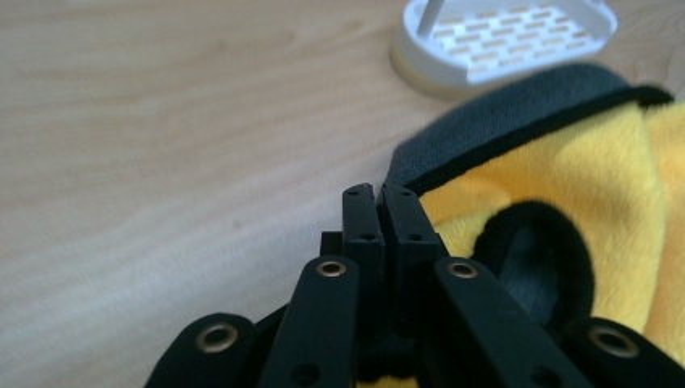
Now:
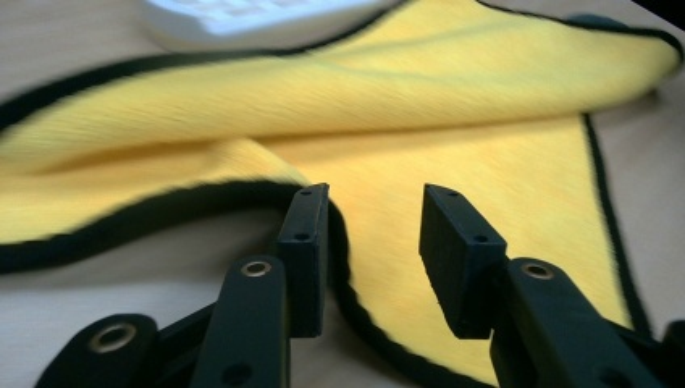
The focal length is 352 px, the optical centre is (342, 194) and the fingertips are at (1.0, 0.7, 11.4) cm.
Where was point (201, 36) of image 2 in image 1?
[458, 83]
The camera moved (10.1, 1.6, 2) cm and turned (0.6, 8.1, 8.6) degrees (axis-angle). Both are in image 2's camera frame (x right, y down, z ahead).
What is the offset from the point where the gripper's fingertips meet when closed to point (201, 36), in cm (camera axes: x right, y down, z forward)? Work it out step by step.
Same point in image 1: (458, 83)
Lens distortion: small
Without the rotation = (458, 83) rotated by (-0.6, -8.1, -8.6) degrees = (388, 79)
Disparity in x = 388 − 201 = 187 px
Pixels from centre = 388 − 342 = 46 px
Depth = (focal length × move right − pixels from centre × move ahead) / disparity = (352 × 10.1 − 46 × 2) / 187 = (3555.2 − 92) / 187 = 3463.2 / 187 = 18.5 cm
Right of the camera ≈ -7.6 cm
Down from the camera ≈ -8.4 cm
From the fingertips = (right, down, depth) − fingertips = (-7.6, -8.4, 18.5) − (1.0, 0.7, 11.4) = (-8.6, -9.1, 7.1) cm
Would closing now pinch that exact spot? no
